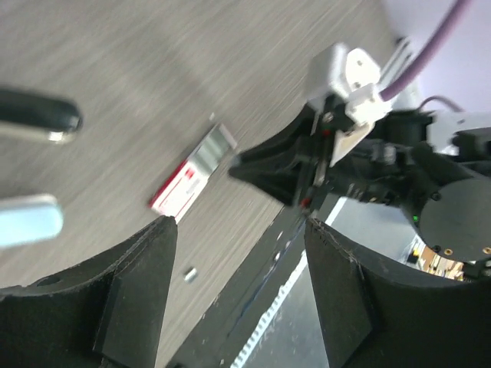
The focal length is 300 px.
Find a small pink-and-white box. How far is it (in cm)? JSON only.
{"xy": [192, 169], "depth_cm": 35.9}
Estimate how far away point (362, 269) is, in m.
0.082
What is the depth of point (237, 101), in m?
0.408
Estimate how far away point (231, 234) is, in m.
0.424
